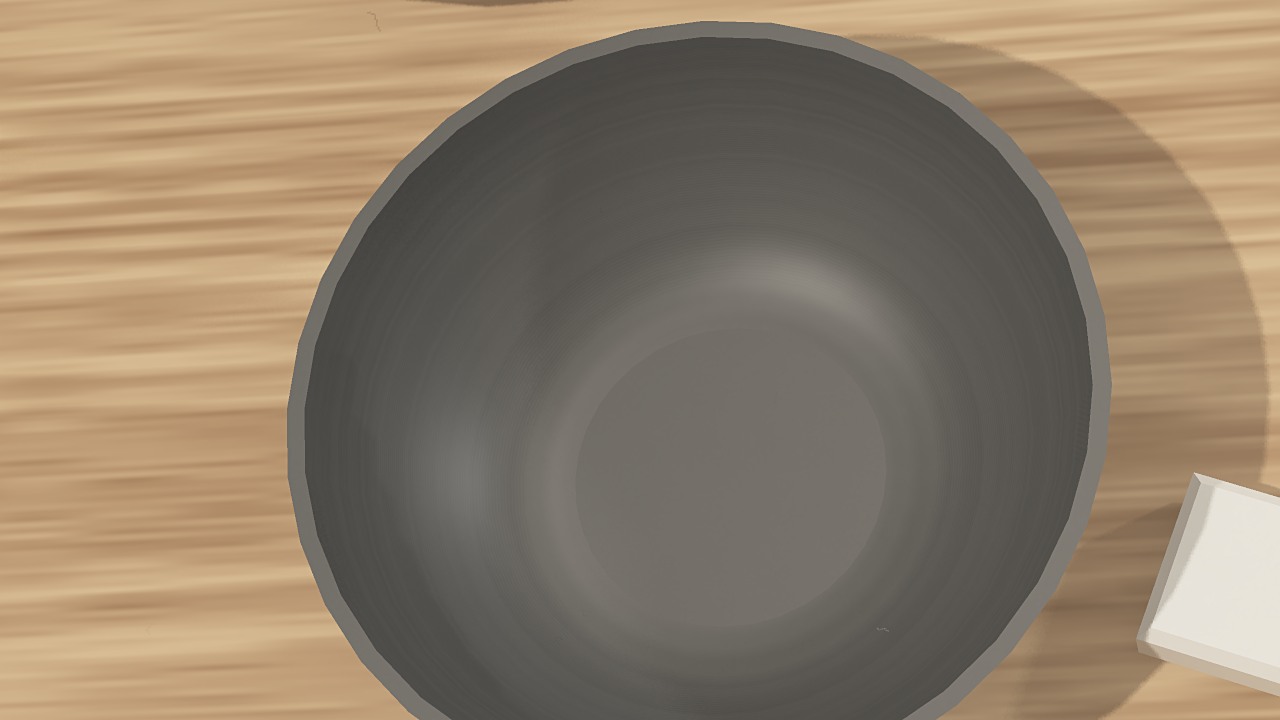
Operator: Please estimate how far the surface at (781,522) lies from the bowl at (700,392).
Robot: 0.028 m.
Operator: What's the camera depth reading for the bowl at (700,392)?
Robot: 0.581 m.
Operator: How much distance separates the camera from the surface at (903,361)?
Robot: 0.576 m.
